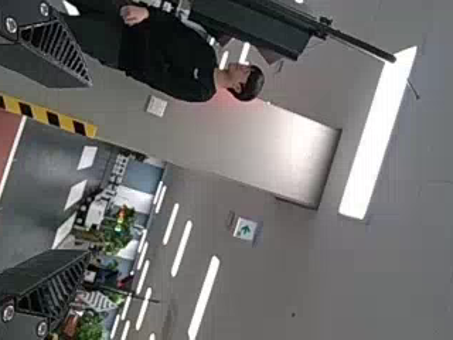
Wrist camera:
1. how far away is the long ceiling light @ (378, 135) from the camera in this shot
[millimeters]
2116 mm.
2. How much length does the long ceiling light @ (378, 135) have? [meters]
1.23 m.
